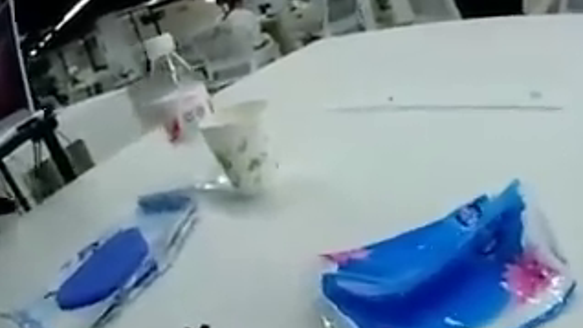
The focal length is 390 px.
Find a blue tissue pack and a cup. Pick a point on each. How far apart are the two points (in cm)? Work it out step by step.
Blue tissue pack: at (479, 273), depth ≈ 18.5 cm
Cup: at (235, 131), depth ≈ 34.0 cm
Offset across the image ≈ 17.2 cm
Depth offset = 34.0 - 18.5 = 15.5 cm
Distance = sqrt(offset across the image^2 + depth offset^2) = sqrt(17.2^2 + 15.5^2) = 23.2 cm
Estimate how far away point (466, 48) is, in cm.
61.2
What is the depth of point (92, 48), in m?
4.806
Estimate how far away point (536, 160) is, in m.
0.265
